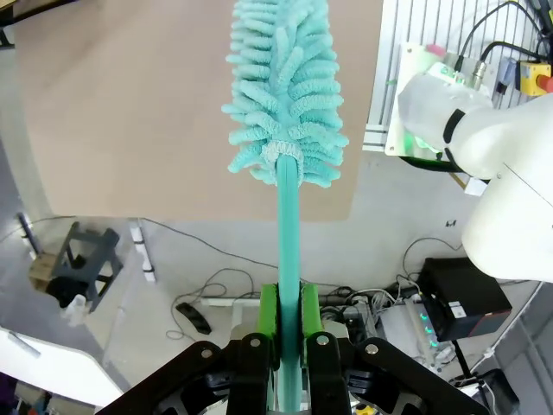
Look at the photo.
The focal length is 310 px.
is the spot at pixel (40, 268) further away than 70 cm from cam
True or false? true
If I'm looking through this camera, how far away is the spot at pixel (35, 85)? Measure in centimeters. 38.2
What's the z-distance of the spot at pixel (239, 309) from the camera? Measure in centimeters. 193.9
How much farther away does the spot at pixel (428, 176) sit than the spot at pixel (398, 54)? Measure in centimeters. 96.8
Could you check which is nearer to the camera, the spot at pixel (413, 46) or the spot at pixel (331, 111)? spot at pixel (331, 111)
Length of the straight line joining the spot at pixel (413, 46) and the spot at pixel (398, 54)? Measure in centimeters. 3.4
